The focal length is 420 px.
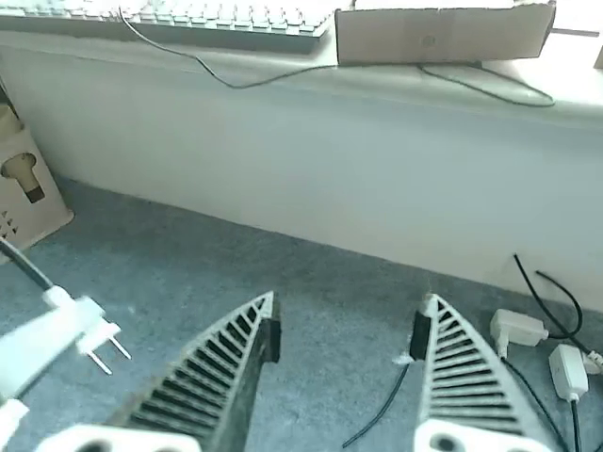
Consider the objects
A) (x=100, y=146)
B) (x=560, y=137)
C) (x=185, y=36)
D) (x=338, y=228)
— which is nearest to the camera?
(x=560, y=137)

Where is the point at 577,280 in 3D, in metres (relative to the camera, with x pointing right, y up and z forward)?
(0.299, -0.060, 0.482)

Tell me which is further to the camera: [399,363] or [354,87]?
[399,363]

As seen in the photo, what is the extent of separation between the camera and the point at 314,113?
469 mm

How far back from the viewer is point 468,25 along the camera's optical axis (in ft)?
1.201

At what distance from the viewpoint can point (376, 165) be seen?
1.583 ft

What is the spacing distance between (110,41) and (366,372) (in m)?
0.451

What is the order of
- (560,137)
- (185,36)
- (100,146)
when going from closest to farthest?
1. (560,137)
2. (185,36)
3. (100,146)

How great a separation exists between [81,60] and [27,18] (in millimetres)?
80

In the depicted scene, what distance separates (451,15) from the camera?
0.362 metres

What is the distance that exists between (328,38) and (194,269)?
335mm

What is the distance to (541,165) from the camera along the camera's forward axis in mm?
412

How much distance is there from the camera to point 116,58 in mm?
474

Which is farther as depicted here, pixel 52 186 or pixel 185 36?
pixel 52 186

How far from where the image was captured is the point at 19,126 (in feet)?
1.811

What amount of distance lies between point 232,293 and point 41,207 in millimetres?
316

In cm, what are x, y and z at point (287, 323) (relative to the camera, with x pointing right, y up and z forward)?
(-2.9, -11.4, 50.0)

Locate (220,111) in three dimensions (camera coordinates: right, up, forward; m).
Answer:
(-0.111, 0.140, 0.516)

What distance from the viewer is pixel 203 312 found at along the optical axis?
0.517 m

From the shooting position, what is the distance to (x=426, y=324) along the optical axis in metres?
0.115

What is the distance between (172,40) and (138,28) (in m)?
0.039

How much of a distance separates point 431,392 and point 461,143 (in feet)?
1.242

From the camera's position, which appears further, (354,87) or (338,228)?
(338,228)
